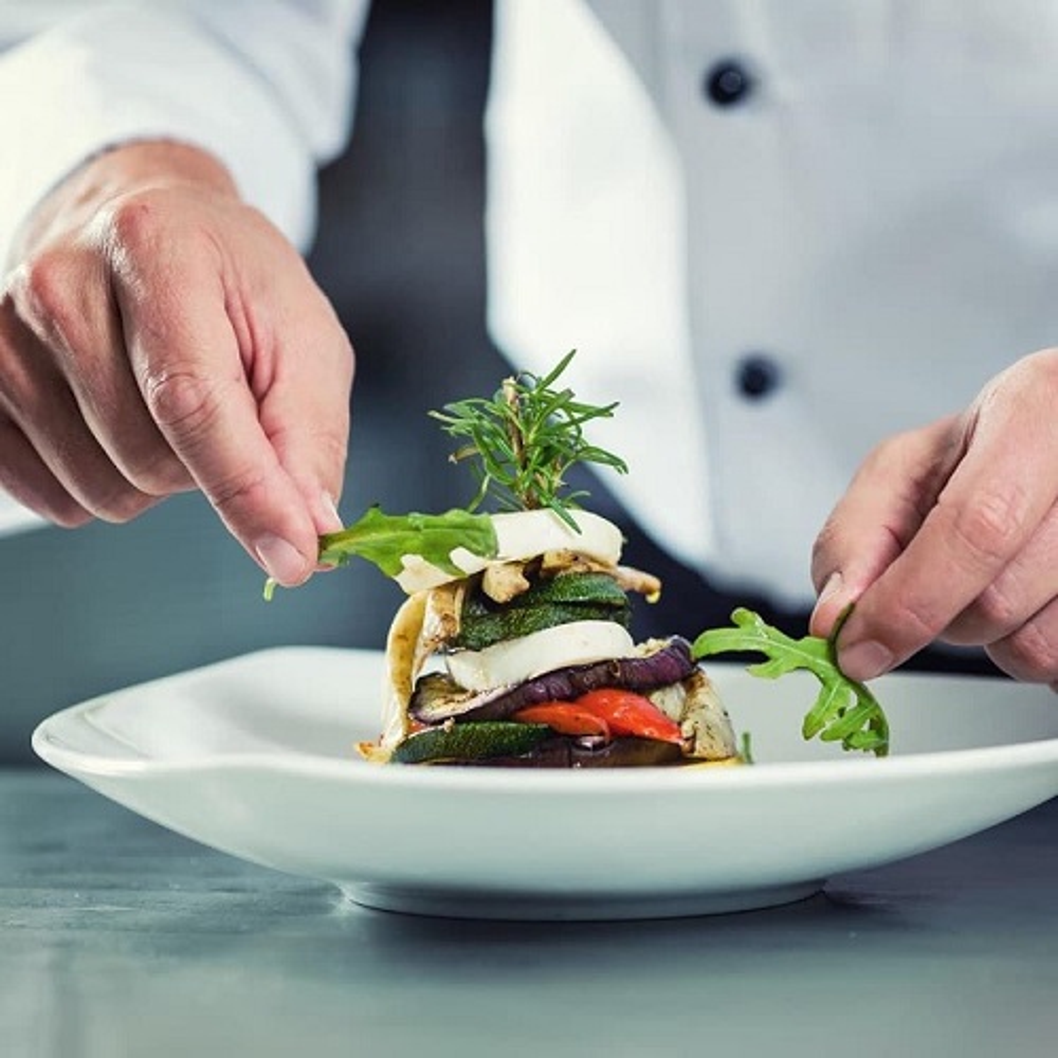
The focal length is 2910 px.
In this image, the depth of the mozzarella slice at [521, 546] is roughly 729 millimetres.
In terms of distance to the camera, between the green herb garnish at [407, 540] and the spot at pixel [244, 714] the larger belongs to the spot at pixel [244, 714].
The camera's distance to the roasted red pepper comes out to 717 millimetres.
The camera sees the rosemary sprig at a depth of 741 millimetres.
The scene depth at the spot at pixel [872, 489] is 756 millimetres.
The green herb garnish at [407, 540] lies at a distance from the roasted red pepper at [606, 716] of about 66 millimetres.
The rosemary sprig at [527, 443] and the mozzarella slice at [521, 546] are 29 millimetres apart.
